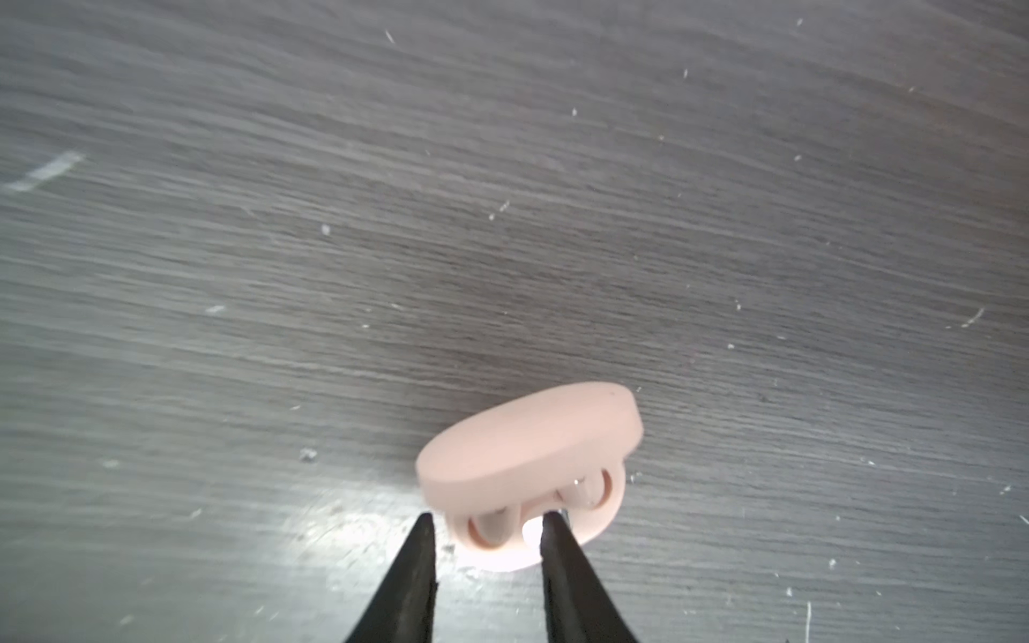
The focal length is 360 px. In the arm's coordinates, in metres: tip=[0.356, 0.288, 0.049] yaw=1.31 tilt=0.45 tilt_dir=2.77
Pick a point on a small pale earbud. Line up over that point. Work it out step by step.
Small pale earbud: pixel (584, 494)
Spot straight below the gripper: (484, 472)
Gap right in the picture ≈ 0.030 m
Gap up in the picture ≈ 0.000 m
Picture right, in the arm's axes = (cos(yaw), sin(yaw)) = (cos(1.31), sin(1.31)) = (0.258, 0.966)
Picture up, in the arm's axes = (-sin(yaw), cos(yaw)) = (-0.966, 0.258)
Move = gap right × picture right + gap up × picture up = 0.030 × (0.258, 0.966) + 0.000 × (-0.966, 0.258) = (0.008, 0.029) m
Goal = tip + move = (0.356, 0.288) + (0.008, 0.029) = (0.364, 0.317) m
Distance to move = √(0.008² + 0.029²) = 0.030 m
Lined up before the move (within 0.02 m)? 0.030 ≥ 0.02, so no
